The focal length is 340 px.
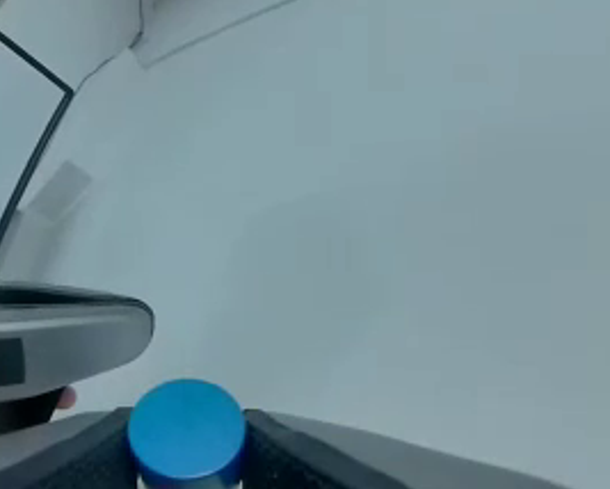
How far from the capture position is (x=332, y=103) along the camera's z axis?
626 millimetres

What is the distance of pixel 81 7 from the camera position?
3.012ft

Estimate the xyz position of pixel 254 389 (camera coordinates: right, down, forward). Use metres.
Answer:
(-0.060, 0.197, 0.450)

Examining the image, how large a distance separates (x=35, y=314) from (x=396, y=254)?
0.429m

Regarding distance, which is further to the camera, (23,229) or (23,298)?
(23,229)

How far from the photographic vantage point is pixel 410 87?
0.578 m

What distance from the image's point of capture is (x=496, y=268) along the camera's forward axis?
42.0 cm

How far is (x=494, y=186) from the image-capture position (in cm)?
46.2

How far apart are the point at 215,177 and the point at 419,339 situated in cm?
46.0

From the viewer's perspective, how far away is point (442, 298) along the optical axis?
1.403 feet

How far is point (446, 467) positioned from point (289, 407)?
38.7cm

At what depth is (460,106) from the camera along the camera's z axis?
529 millimetres

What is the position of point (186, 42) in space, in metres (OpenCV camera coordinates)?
(-0.346, -0.659, 0.967)

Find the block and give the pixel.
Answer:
[188, 439]

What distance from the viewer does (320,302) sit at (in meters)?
0.477

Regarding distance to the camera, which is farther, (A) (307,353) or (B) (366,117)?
(B) (366,117)

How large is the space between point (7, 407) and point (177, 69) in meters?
1.037
